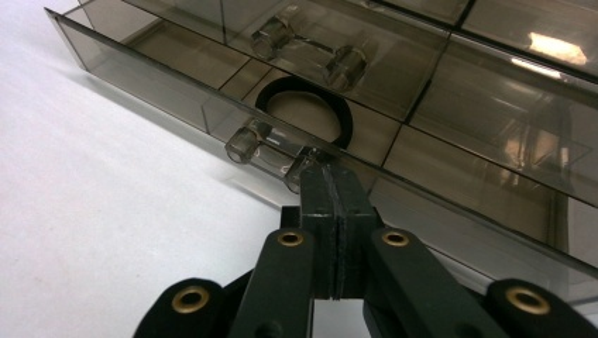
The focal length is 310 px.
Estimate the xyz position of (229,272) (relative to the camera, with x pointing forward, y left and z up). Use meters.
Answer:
(0.108, 0.024, -0.037)

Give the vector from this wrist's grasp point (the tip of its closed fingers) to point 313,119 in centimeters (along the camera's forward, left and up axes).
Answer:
(2.9, 0.2, 3.0)

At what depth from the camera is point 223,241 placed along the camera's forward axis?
113mm

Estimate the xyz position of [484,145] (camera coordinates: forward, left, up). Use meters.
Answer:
(0.091, -0.056, 0.007)

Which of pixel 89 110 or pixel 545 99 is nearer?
pixel 545 99

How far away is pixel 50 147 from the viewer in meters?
0.13

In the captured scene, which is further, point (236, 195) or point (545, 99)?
point (236, 195)

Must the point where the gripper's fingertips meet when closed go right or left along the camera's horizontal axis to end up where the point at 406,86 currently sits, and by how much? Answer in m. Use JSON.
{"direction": "right", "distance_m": 0.023}

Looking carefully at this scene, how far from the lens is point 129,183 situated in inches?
4.84

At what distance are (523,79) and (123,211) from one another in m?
0.14

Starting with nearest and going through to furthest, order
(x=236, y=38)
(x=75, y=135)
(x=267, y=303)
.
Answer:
1. (x=267, y=303)
2. (x=236, y=38)
3. (x=75, y=135)

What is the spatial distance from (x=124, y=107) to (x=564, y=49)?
0.16m

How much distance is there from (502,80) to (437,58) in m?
0.02

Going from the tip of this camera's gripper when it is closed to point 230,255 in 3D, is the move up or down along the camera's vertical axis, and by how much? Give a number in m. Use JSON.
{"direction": "down", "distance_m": 0.025}

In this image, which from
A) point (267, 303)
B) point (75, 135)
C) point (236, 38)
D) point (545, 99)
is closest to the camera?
point (267, 303)

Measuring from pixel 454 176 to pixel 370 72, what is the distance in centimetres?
7.0

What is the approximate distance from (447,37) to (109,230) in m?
0.13

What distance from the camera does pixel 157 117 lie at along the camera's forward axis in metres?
0.14

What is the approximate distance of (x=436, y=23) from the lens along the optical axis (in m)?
0.07

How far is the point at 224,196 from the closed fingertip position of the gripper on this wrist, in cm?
4.0

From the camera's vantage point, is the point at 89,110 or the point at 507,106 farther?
the point at 89,110

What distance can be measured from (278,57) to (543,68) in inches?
2.67

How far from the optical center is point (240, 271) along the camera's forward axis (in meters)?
0.11

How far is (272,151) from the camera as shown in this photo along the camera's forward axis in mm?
99

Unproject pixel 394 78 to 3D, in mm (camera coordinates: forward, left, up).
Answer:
(90, -28, 27)

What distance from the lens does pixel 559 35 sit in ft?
0.21

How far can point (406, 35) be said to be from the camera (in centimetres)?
8.0
